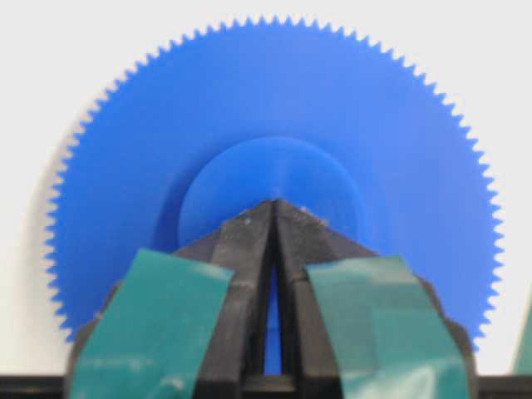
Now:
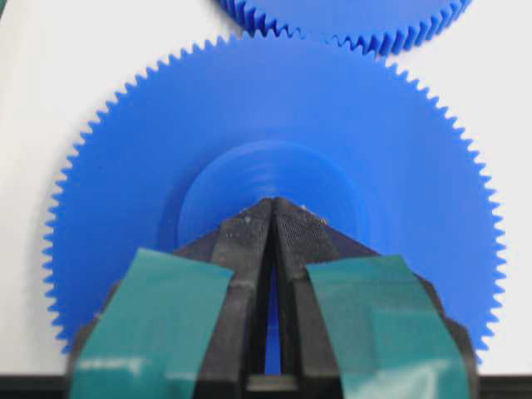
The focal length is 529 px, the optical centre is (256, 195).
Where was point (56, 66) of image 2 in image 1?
out of view
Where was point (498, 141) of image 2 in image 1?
out of view
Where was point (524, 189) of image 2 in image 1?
out of view
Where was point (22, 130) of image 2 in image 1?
out of view
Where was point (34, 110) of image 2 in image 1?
out of view
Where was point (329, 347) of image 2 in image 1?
on the gripper
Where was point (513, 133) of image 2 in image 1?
out of view
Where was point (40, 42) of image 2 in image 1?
out of view
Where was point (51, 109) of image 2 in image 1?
out of view
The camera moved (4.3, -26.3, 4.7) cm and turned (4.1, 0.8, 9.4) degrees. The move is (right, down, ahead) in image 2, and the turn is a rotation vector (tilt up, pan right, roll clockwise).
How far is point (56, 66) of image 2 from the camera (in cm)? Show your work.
Match in image 1: out of view, so can't triangulate
Estimated depth: about 13.2 cm
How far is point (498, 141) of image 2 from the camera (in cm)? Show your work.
Match in image 1: out of view, so can't triangulate
Estimated depth: about 13.1 cm
